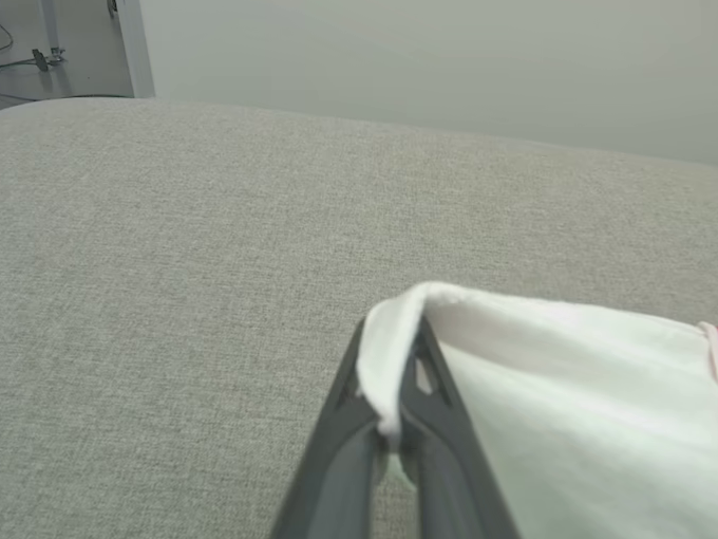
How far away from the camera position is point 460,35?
1.921 ft

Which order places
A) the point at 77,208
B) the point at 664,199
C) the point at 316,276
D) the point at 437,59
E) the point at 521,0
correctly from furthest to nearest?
1. the point at 437,59
2. the point at 521,0
3. the point at 664,199
4. the point at 77,208
5. the point at 316,276

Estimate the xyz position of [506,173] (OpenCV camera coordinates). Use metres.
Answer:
(0.101, -0.066, 0.354)

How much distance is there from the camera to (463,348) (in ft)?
0.34

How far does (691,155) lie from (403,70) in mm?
369

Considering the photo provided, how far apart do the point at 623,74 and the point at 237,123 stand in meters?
0.45

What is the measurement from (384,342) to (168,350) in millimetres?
152

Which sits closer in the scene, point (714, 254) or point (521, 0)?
point (714, 254)

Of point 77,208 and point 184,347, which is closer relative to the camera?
point 184,347

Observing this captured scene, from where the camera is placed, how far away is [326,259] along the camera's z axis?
26.2 cm

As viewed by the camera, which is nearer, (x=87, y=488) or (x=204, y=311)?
(x=87, y=488)

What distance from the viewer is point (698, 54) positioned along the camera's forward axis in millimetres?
558

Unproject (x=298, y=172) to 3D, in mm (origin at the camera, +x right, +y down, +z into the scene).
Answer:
(-38, -61, 329)

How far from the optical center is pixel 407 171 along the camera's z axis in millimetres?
343

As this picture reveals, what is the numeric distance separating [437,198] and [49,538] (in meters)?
0.25

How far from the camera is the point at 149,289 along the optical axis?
239 mm

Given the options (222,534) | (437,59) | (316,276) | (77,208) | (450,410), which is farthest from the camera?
(437,59)

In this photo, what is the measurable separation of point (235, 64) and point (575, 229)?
501mm

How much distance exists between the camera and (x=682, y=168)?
407mm

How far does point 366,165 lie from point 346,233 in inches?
3.16

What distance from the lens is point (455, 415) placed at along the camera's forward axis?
0.08 meters

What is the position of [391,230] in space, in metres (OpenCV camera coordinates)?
(0.018, -0.021, 0.285)

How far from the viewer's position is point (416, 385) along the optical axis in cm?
8.1
